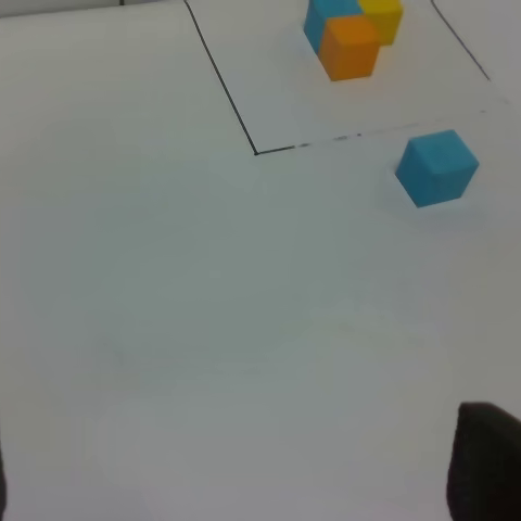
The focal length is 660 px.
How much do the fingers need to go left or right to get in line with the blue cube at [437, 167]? right: 162 mm
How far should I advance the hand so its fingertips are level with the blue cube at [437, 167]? 372 mm
